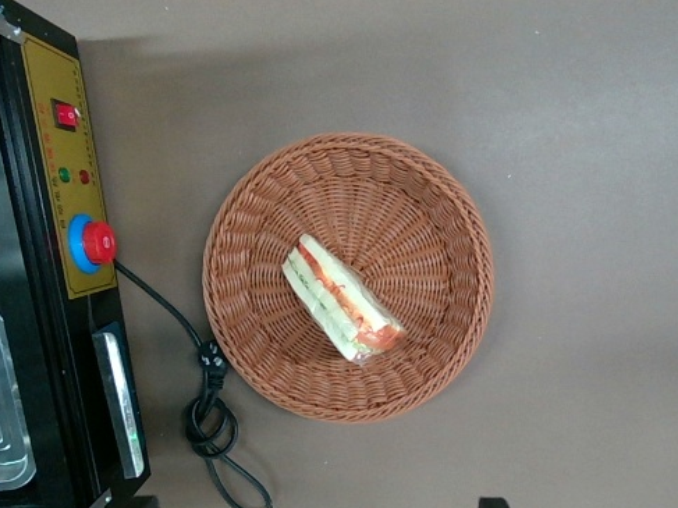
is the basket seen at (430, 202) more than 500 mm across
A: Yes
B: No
B
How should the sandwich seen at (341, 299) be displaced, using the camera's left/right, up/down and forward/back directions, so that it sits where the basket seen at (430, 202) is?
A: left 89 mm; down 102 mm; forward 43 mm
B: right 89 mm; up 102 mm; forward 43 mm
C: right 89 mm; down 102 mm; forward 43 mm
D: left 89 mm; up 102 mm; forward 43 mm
B
